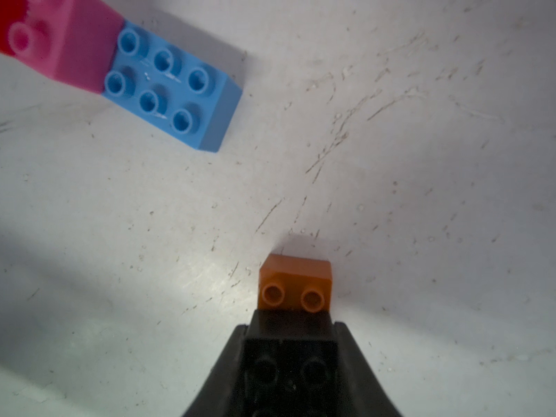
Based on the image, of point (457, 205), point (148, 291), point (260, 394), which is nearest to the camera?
point (260, 394)

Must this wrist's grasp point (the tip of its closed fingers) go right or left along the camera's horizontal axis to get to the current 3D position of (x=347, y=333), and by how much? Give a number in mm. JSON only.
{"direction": "right", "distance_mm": 20}

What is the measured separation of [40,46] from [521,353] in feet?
0.740

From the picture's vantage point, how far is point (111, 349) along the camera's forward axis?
147mm

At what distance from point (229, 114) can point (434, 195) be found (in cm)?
10.0

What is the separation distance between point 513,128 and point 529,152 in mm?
12

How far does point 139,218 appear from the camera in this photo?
0.131 m

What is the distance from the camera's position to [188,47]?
0.114 m

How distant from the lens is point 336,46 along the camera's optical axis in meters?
0.102

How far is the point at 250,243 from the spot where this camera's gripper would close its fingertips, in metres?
0.046

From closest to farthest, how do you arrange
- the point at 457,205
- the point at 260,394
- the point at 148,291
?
1. the point at 260,394
2. the point at 457,205
3. the point at 148,291

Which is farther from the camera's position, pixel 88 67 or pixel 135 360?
pixel 135 360

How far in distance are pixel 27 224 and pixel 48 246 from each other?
0.058 ft

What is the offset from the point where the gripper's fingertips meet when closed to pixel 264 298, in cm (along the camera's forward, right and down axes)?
(0.0, -1.0, -1.5)

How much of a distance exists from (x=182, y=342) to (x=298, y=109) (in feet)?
0.439

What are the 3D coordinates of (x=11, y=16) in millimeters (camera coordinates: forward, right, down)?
(81, -88, -59)

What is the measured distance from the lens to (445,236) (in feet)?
0.343

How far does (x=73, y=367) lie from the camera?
0.506 feet

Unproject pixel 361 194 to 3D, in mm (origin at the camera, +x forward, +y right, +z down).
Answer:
(109, 40, -6)

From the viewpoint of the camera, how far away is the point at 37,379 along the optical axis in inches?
6.33

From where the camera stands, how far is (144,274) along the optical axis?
0.446 ft

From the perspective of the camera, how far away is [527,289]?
0.333 ft

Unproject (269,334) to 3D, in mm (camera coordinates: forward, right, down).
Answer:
(83, -3, 41)

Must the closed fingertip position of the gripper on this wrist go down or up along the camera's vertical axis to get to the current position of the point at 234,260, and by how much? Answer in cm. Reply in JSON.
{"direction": "up", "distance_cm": 2.4}

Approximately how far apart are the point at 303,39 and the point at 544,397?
192 millimetres

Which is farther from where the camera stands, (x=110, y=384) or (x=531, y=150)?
(x=110, y=384)
